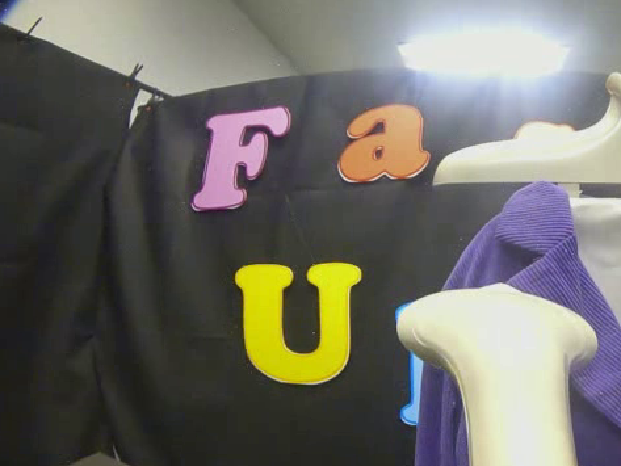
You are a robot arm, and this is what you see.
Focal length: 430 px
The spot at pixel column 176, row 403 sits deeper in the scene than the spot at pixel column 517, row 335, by 0.85m.
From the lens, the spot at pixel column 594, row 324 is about 0.25m away.
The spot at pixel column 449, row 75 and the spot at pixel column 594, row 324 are 0.98m apart.
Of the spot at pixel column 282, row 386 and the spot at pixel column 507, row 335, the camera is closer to the spot at pixel column 507, row 335.
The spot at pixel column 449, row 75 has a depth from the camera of 1.05m.
